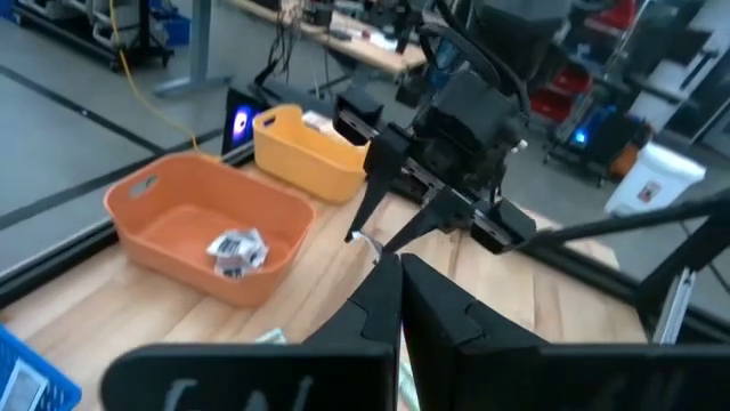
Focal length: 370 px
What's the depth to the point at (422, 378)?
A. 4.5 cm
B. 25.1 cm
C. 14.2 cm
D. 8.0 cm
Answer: D. 8.0 cm
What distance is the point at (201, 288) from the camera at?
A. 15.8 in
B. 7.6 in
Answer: A. 15.8 in
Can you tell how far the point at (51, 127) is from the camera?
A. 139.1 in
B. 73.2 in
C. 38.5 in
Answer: B. 73.2 in
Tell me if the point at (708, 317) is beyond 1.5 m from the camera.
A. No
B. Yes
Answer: A. No
